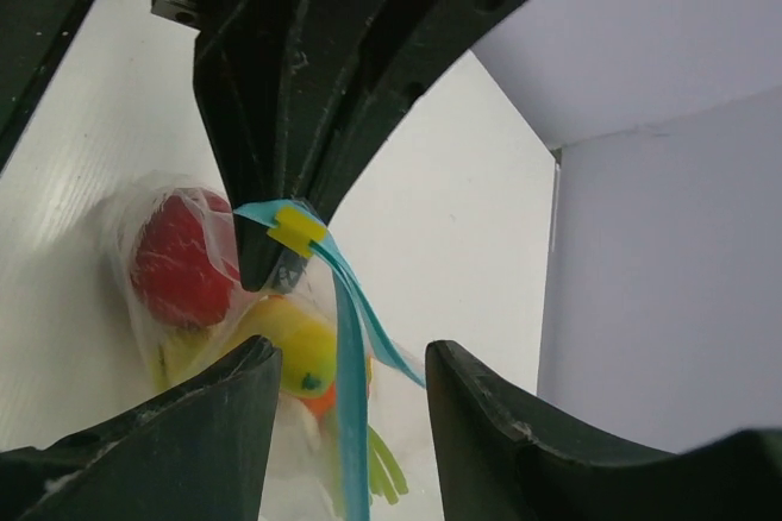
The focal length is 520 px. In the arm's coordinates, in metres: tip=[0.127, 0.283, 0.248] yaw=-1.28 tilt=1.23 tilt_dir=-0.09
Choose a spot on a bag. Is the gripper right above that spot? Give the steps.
Bag: at (198, 338)
Going straight down, the gripper lands at: (351, 346)
Error right in the image ≈ 0.010 m (measured in the arm's xy plane; from this camera angle, the point appears left of the landing spot)
Error up in the image ≈ 0.009 m
Image right, in the arm's axes = (cos(yaw), sin(yaw)) = (cos(-1.28), sin(-1.28)) = (0.287, -0.958)
Image up, in the arm's axes = (-sin(yaw), cos(yaw)) = (0.958, 0.287)
Move = error right × image right + error up × image up = 0.010 × (0.287, -0.958) + 0.009 × (0.958, 0.287) = (0.011, -0.007) m
Goal = tip + move = (0.127, 0.283) + (0.011, -0.007) = (0.138, 0.276) m
Distance to move = √(0.011² + (-0.007)²) = 0.013 m
Lined up (within 0.02 m)? 0.013 < 0.02, so yes
